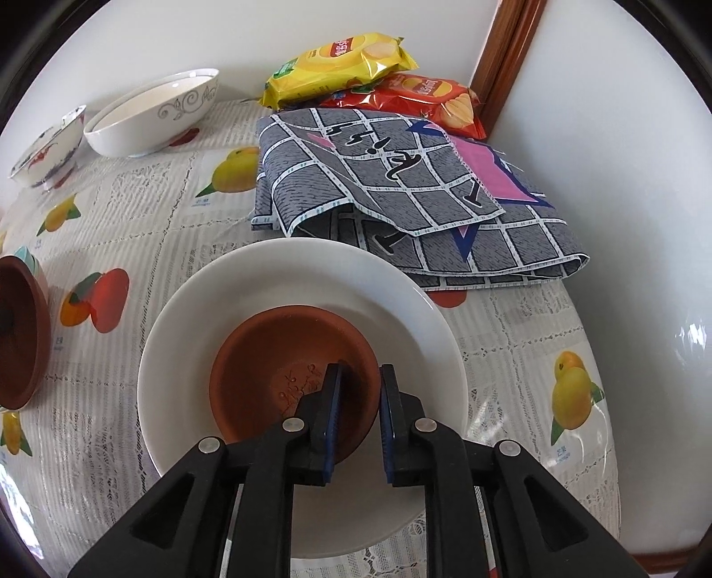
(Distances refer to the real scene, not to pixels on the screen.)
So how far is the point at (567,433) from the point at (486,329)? 4.3 inches
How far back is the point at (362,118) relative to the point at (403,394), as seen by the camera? 4.3 inches
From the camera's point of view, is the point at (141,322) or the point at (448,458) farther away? the point at (141,322)
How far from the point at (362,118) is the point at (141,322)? 9.4 inches
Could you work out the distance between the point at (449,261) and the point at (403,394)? 4.4 inches
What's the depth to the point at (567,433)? 5.7 inches
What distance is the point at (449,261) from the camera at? 7.0 inches
